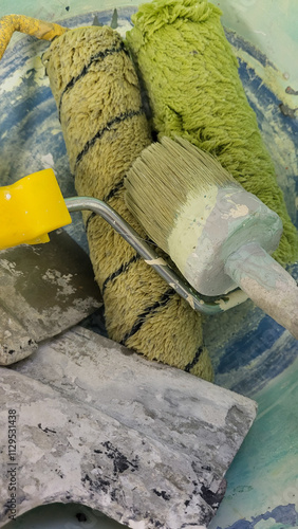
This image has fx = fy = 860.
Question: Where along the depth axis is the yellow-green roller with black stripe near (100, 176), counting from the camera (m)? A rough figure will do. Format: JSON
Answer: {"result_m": 0.57}

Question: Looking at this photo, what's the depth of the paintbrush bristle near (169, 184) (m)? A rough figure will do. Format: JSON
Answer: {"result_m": 0.54}

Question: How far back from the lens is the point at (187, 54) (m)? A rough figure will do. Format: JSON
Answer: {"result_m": 0.57}

